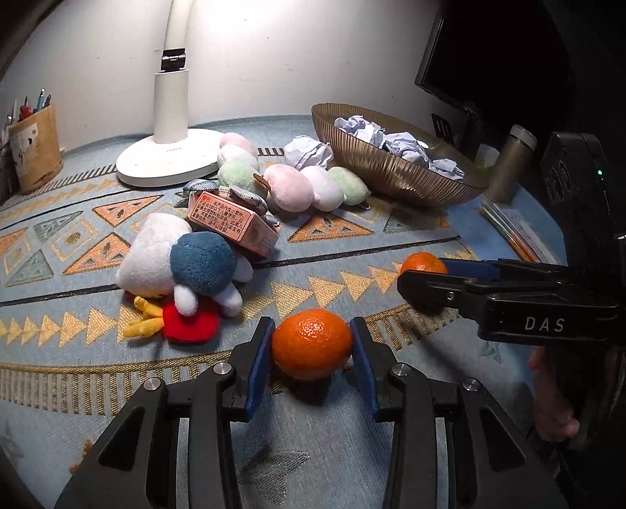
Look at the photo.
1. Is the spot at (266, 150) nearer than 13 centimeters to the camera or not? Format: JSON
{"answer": false}
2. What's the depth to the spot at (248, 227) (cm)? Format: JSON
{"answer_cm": 12}
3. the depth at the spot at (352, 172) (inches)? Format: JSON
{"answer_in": 10}
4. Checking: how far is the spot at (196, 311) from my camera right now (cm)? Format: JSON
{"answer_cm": 12}
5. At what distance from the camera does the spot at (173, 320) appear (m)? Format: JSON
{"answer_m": 0.11}
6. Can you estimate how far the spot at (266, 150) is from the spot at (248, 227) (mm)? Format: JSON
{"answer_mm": 232}
